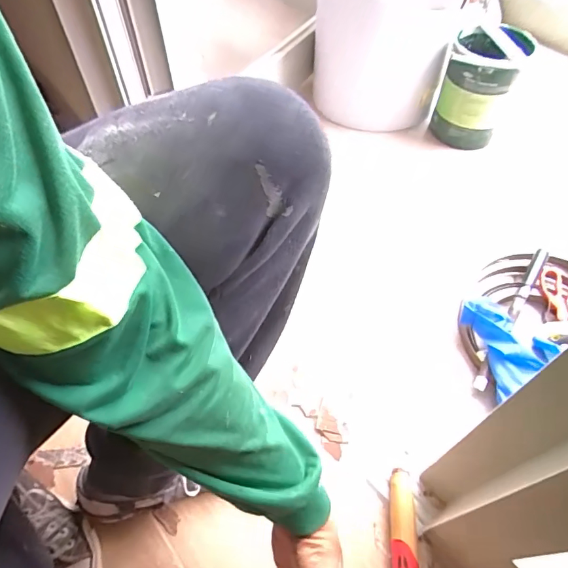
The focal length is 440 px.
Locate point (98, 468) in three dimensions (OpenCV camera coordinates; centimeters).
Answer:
(-20.1, 20.0, 47.3)

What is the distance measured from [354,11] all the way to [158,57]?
421mm

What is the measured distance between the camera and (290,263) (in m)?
0.36

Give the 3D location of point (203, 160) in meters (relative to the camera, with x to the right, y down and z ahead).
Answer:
(-0.054, -0.082, 0.292)

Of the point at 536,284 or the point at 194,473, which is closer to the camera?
the point at 194,473

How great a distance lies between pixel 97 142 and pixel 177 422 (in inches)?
7.90

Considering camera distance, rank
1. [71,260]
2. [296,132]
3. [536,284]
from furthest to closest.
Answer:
[536,284], [296,132], [71,260]

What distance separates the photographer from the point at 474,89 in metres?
0.89

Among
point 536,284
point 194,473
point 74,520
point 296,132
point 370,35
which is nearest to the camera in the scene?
point 296,132

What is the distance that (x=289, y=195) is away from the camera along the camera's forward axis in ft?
1.03

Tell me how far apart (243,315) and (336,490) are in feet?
1.09

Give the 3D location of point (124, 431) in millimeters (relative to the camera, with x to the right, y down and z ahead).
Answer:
(-110, 102, 302)

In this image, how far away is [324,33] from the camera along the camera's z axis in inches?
41.91

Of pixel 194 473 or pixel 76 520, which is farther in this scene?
pixel 76 520

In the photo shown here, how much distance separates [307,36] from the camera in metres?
1.11

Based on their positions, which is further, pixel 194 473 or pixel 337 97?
pixel 337 97

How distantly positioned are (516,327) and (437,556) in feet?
1.24

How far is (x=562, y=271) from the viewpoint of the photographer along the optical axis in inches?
31.12

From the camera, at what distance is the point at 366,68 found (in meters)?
1.10

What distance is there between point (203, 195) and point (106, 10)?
595 millimetres

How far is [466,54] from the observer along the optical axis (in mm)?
845

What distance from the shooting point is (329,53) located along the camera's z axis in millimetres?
1126
